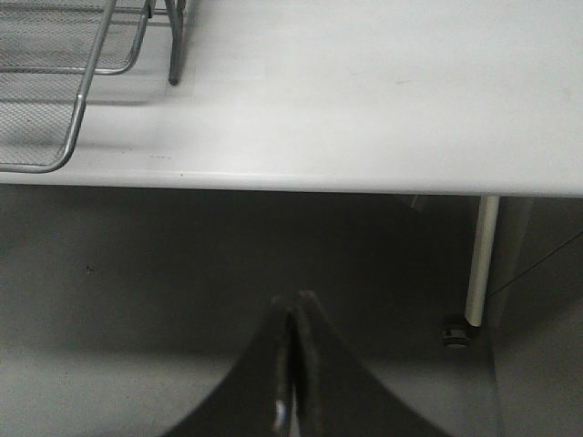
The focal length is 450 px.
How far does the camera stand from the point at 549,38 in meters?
0.516

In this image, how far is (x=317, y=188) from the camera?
0.437 meters

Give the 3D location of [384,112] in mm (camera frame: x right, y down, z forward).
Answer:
(100, -100, 470)

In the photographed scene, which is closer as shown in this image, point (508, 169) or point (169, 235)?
point (508, 169)

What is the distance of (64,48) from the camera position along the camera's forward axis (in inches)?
19.64

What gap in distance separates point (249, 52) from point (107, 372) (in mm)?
881

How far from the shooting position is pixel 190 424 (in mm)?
63

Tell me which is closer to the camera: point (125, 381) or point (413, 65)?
point (413, 65)

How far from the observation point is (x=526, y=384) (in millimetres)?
799

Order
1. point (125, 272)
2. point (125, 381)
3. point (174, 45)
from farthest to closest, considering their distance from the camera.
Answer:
point (125, 272) > point (125, 381) > point (174, 45)

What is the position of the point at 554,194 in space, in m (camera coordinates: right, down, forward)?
(0.256, -0.013, 0.437)

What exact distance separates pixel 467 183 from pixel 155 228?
3.099 ft

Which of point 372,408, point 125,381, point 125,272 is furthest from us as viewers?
point 125,272

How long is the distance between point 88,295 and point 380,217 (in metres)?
0.784

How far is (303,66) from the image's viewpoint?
0.498 m

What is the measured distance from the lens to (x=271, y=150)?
449 mm

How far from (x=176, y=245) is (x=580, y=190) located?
961 millimetres

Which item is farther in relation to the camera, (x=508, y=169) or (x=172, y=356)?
(x=172, y=356)

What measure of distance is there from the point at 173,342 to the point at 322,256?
425 millimetres

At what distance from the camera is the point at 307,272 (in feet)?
3.793

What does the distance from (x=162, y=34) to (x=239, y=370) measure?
1.677ft

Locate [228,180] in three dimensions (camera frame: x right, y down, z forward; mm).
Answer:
(-59, -27, 436)

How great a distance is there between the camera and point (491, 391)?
40.08 inches
